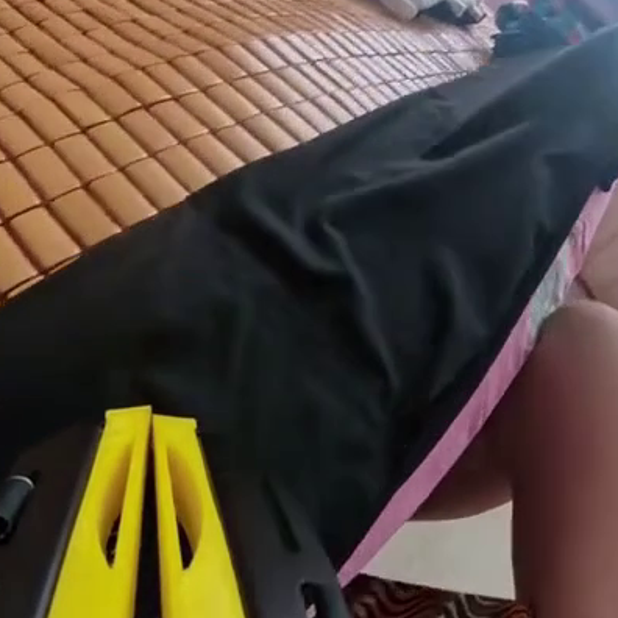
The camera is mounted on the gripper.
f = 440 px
Prompt: What's the range from the camera to the spot at column 462, row 322?
Response: 311 mm, roughly.

Prompt: Tell me how far into the scene the spot at column 292, row 266 sits, measured from the camera.
Response: Maybe 257 mm.

Prompt: Give me the depth of the spot at column 174, row 300.
Response: That's 215 mm.

Prompt: Which sits in front relative to the camera, the spot at column 536, row 503 or the spot at column 312, row 316?
Response: It looks like the spot at column 312, row 316 is nearer.

Prompt: From where this photo was taken, how far away is the spot at column 158, row 102?
Response: Maybe 304 mm.

Prompt: Camera distance of the spot at column 186, row 389?
Response: Roughly 195 mm from the viewpoint.

